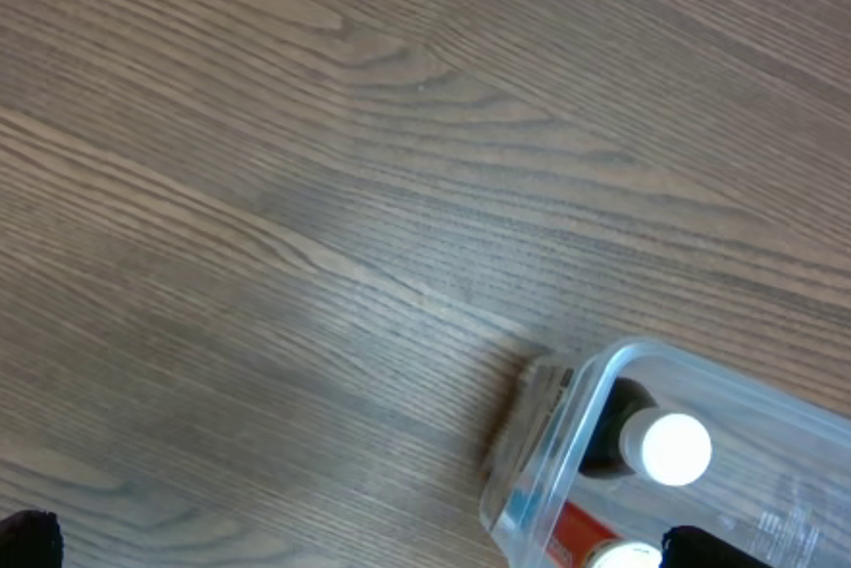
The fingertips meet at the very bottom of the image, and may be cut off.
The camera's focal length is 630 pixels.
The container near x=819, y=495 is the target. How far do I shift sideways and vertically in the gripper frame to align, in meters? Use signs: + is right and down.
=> (+0.285, +0.189)
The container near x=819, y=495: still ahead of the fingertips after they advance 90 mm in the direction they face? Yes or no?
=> yes
